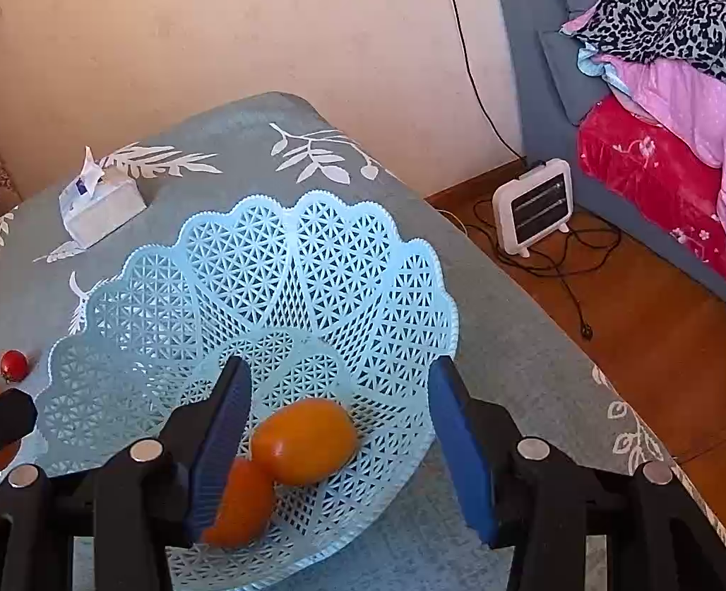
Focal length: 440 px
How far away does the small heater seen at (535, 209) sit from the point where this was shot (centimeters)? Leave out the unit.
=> 125.3
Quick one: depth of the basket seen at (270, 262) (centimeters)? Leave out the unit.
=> 25.7
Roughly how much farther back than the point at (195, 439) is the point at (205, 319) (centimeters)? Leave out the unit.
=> 17.5
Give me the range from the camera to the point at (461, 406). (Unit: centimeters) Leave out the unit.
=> 9.5
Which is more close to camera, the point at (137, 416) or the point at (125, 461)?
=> point at (125, 461)
